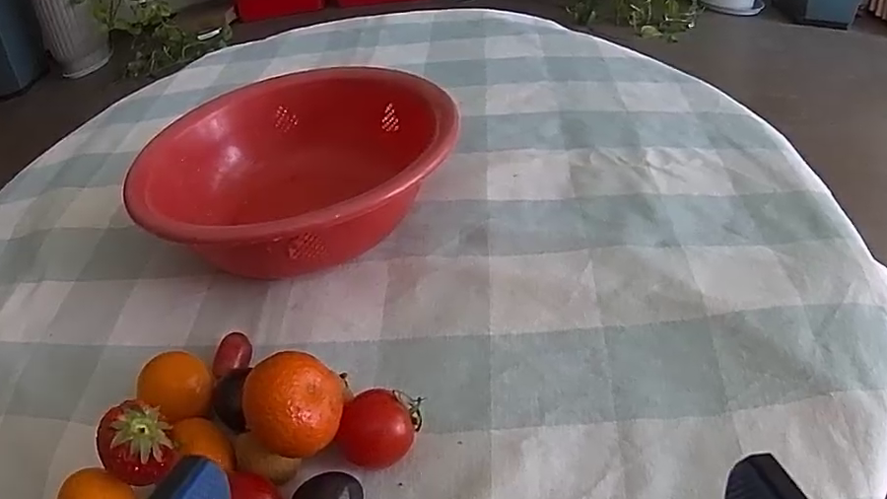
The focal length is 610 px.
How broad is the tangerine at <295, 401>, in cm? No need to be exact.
4 centimetres
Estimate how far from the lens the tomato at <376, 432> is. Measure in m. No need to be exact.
0.23 metres
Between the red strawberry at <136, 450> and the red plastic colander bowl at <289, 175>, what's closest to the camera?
the red strawberry
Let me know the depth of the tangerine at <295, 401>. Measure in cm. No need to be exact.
21 centimetres
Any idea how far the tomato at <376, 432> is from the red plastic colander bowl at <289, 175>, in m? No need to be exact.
0.23 metres
